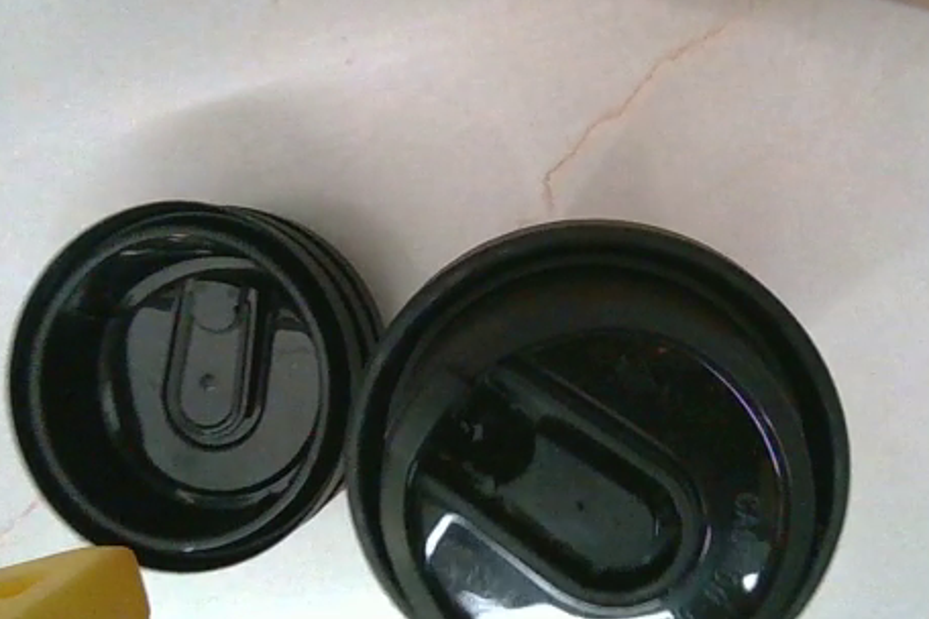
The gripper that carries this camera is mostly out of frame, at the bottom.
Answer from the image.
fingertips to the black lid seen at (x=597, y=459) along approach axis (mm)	32
